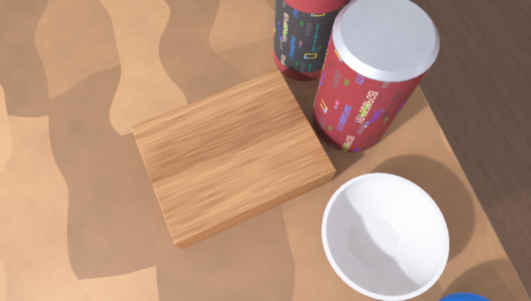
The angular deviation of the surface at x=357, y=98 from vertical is 0 deg.
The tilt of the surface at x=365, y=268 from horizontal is 38 deg.
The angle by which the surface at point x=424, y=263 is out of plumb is 32 deg.
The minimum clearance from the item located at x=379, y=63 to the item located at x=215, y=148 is 0.9 cm.
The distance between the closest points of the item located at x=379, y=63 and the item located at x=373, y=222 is 3.0 cm.
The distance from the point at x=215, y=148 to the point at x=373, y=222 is 13.9 cm.
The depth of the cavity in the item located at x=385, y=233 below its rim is 3.4 cm.
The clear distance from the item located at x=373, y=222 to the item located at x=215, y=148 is 1.4 cm.
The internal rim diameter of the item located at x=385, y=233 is 8.4 cm.
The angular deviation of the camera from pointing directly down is 22 deg.
